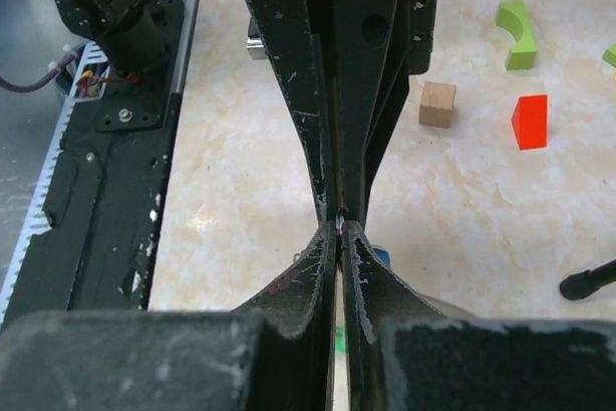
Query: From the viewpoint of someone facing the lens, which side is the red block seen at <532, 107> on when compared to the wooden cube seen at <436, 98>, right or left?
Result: Left.
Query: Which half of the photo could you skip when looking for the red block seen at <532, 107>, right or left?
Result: Left.
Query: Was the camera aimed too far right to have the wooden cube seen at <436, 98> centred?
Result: No.
